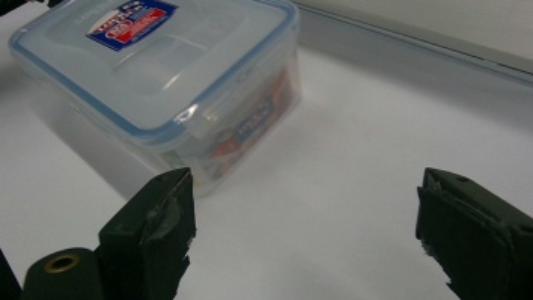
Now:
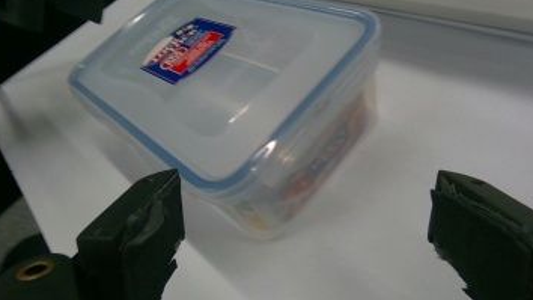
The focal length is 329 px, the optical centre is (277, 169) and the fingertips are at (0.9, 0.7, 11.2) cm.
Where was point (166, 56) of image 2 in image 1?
[111, 27]
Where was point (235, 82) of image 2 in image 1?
[173, 52]
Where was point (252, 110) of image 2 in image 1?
[186, 74]
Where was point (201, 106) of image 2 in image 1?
[141, 70]
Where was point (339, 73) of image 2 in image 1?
[263, 51]
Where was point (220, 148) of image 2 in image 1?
[155, 104]
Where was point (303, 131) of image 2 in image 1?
[227, 94]
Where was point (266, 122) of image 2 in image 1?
[197, 85]
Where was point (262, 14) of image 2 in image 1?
out of view
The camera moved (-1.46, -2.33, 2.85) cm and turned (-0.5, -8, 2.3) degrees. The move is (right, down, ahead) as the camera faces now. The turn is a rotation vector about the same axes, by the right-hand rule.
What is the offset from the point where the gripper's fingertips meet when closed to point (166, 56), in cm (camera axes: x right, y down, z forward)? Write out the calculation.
Same point in image 1: (111, 27)
Lens distortion: small, but there's too little parallax to triangulate reliably
Depth ≈ 20.0 cm
Right of the camera = (x - centre x) · depth / focal length = (166 - 277) · 20.0 / 329 = -6.7 cm
Down from the camera = (y - centre y) · depth / focal length = (56 - 169) · 20.0 / 329 = -6.9 cm
Offset = (right, down, depth) - fingertips = (-6.7, -6.9, 20.0) - (0.9, 0.7, 11.2) = (-7.6, -7.6, 8.8) cm
Would closing now pinch that exact spot? no
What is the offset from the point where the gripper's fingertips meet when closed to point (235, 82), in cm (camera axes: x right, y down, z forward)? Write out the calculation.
Same point in image 1: (173, 52)
Lens distortion: small
Corrected for the turn = (173, 52) rotated by (0.5, 8, -2.3) degrees = (217, 56)
Disparity in y = 56 - 82 = -26 px
Pixels from centre = 56 - 169 = -113 px
Depth = (focal length · move down - pixels from centre · move ahead) / disparity = (329 · (-2.33) - (-113) · 2.85) / (-26) = (-766.57 - (-322.05)) / (-26) = -444.52 / (-26) = 17.1 cm
Right of the camera = (x - centre x) · depth / focal length = (235 - 277) · 17.1 / 329 = -2.2 cm
Down from the camera = (y - centre y) · depth / focal length = (82 - 169) · 17.1 / 329 = -4.5 cm
Offset = (right, down, depth) - fingertips = (-2.2, -4.5, 17.1) - (0.9, 0.7, 11.2) = (-3.1, -5.2, 5.9) cm
Would closing now pinch that exact spot? no
